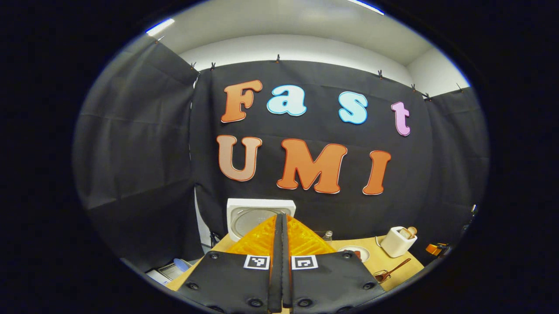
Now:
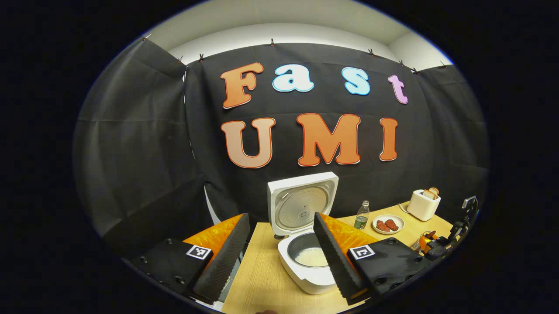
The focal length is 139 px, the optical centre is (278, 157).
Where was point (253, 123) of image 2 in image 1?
[243, 140]
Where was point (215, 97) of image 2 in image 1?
[217, 108]
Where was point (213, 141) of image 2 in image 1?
[210, 149]
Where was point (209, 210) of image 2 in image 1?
[195, 208]
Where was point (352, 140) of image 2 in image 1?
[334, 171]
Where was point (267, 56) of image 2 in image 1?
[269, 74]
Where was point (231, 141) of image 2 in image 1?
[223, 153]
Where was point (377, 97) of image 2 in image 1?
[373, 126]
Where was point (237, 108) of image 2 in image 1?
[233, 123]
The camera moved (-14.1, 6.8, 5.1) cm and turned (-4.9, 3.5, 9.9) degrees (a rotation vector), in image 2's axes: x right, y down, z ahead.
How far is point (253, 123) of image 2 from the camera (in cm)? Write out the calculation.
Match in image 1: (243, 140)
Lens distortion: too large to triangulate
Estimated depth ≈ 72.0 cm
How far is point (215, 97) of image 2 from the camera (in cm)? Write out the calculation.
Match in image 1: (217, 108)
Lens distortion: too large to triangulate
Estimated depth ≈ 71.6 cm
